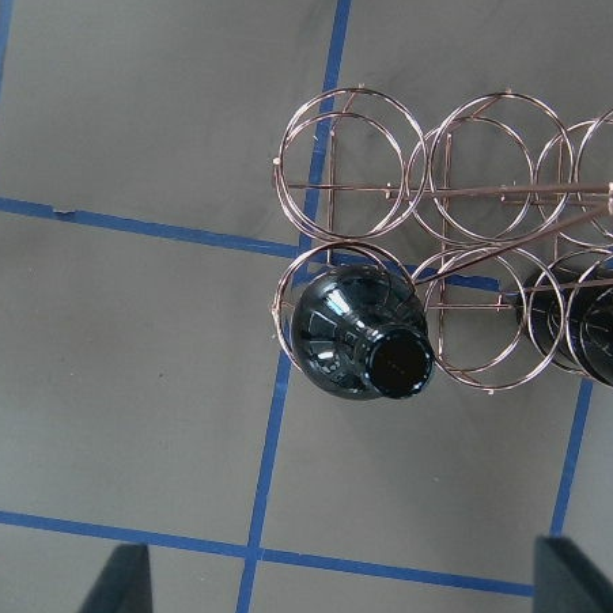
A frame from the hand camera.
Prompt: fingertips—the bottle located at column 379, row 360 distance? Use a full sentence.
Response: The separation between the fingertips and the bottle located at column 379, row 360 measures 0.084 m.

